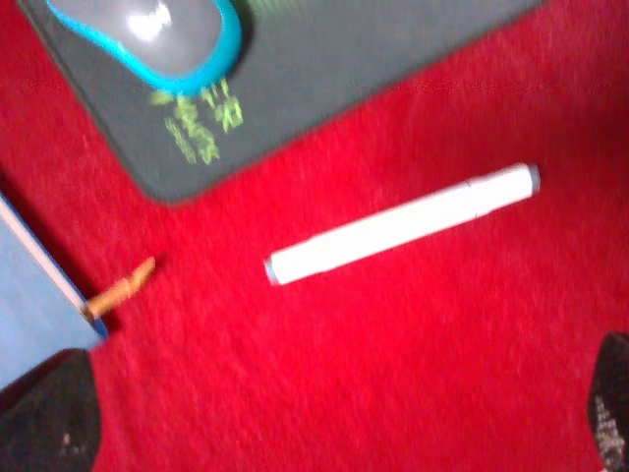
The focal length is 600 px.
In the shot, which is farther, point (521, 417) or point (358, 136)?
point (521, 417)

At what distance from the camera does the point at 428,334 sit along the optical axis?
34.1 centimetres

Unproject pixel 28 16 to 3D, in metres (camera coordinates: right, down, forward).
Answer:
(-0.143, -0.109, 0.302)

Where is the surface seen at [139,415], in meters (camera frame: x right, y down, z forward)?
(-0.100, 0.104, 0.343)

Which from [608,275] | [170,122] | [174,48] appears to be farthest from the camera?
[608,275]

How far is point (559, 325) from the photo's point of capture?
344 millimetres

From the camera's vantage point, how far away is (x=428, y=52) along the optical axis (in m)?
0.31

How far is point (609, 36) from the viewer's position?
12.44 inches

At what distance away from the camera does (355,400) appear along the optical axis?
0.35 m

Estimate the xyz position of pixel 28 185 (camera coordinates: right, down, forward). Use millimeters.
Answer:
(-150, -25, 316)

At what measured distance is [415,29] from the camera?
311mm

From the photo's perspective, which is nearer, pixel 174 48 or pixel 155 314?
pixel 174 48

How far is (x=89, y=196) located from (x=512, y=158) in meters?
0.23

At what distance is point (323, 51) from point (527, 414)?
0.24 m

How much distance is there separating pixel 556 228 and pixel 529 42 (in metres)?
0.10

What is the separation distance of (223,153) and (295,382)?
0.14 metres

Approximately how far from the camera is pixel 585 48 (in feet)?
1.04

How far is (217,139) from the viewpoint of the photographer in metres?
0.32

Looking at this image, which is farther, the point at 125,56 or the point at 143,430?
the point at 143,430

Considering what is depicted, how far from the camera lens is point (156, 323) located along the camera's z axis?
333 mm

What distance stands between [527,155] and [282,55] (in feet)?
0.46

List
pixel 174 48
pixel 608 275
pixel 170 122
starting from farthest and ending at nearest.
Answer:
pixel 608 275 → pixel 170 122 → pixel 174 48

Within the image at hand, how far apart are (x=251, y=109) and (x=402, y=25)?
0.09 metres
